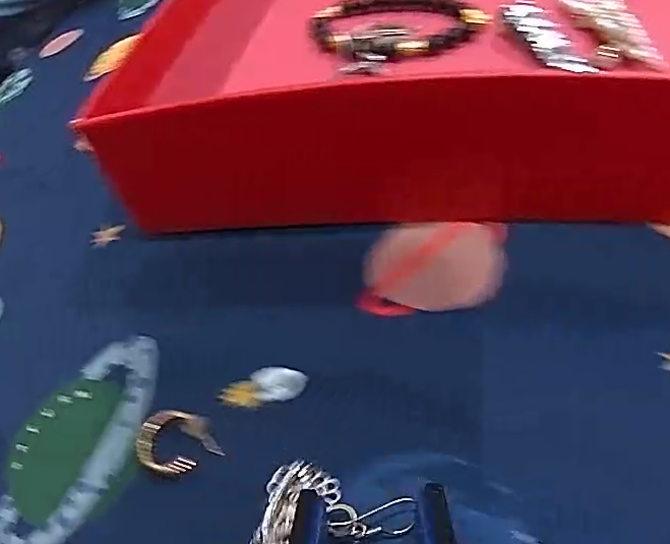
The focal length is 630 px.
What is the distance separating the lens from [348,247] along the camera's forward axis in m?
0.178

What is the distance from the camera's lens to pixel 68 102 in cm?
29.5

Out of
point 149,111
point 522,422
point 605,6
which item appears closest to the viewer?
point 522,422

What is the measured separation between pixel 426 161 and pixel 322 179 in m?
0.029

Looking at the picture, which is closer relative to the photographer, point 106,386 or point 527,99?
point 527,99

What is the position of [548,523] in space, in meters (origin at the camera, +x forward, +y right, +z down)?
(0.117, 0.044, 0.051)

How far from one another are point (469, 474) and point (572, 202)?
0.076 metres

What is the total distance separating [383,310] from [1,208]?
0.608 feet

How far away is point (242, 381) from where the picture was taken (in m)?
0.158

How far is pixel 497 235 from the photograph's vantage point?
6.57 inches

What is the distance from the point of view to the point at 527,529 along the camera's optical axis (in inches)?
4.62

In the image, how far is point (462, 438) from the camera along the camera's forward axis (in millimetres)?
134

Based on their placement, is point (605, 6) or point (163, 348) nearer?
point (163, 348)

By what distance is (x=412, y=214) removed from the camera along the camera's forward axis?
0.567 feet

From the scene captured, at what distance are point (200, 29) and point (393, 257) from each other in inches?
5.07

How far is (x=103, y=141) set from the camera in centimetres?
16.8

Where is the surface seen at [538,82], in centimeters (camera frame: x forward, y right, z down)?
(12.9, 4.4, -4.2)

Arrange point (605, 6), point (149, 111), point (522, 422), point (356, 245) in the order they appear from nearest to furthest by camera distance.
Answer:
1. point (522, 422)
2. point (149, 111)
3. point (356, 245)
4. point (605, 6)

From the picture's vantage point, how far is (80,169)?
0.246m

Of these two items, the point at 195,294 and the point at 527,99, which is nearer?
the point at 527,99

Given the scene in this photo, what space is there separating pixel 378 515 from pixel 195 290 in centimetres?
8.8

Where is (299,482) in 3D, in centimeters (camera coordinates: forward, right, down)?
(13.7, -0.8, 4.7)

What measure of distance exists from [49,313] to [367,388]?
114 mm
